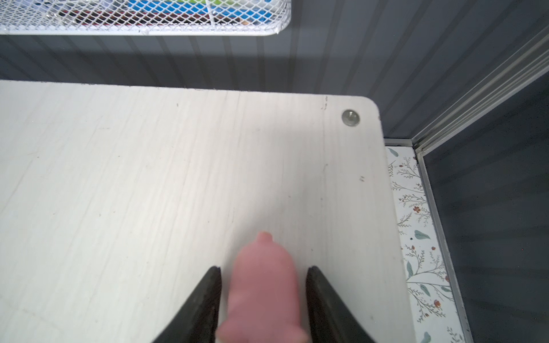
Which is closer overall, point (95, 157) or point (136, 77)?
point (95, 157)

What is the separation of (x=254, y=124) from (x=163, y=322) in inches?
4.53

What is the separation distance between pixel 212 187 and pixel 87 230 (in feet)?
0.248

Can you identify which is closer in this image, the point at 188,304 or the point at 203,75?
the point at 188,304

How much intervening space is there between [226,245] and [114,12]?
0.226 metres

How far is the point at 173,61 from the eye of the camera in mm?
361

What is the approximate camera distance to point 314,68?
0.354 m

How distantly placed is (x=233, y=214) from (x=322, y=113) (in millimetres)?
89

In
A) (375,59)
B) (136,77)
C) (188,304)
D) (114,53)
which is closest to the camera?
(188,304)

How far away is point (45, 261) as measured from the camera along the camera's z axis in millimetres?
107

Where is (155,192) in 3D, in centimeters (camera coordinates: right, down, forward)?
(-6.8, 1.5, 11.9)

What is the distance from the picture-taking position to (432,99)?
40.4 cm

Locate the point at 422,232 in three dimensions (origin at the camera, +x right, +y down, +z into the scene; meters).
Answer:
(0.348, 0.135, 0.423)

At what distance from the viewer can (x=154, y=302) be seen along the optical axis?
0.316 feet

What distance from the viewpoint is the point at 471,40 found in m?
0.294

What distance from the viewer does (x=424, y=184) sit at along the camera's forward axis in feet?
1.602

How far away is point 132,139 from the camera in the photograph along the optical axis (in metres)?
0.136

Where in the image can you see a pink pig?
(263, 285)
